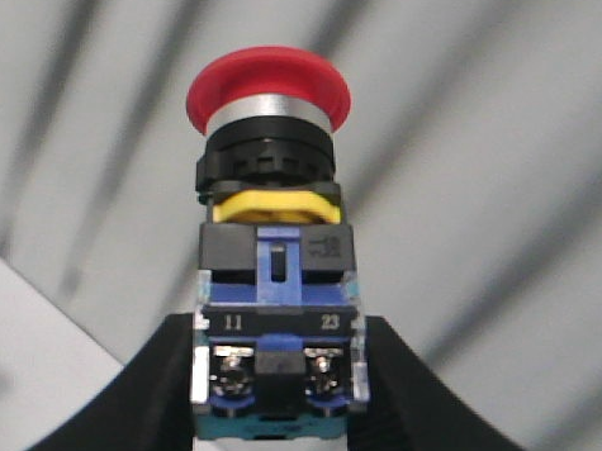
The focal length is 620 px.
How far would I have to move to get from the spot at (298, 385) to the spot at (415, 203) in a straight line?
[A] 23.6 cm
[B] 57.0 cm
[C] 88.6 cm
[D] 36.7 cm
D
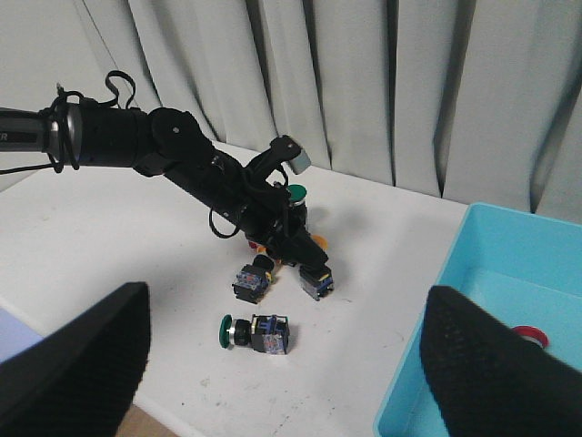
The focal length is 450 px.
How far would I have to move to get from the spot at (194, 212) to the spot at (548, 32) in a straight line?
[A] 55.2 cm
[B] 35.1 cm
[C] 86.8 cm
A
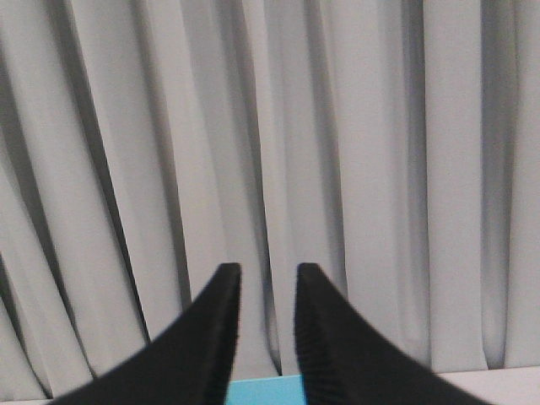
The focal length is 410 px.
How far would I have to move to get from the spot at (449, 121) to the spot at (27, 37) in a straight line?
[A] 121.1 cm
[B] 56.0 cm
B
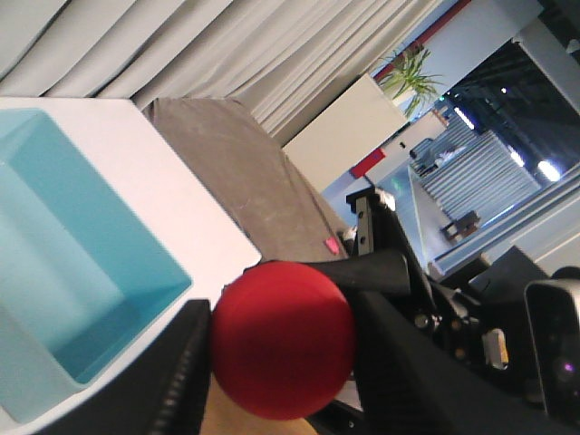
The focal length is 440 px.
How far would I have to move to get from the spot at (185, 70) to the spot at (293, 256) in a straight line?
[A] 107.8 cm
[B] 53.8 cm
B
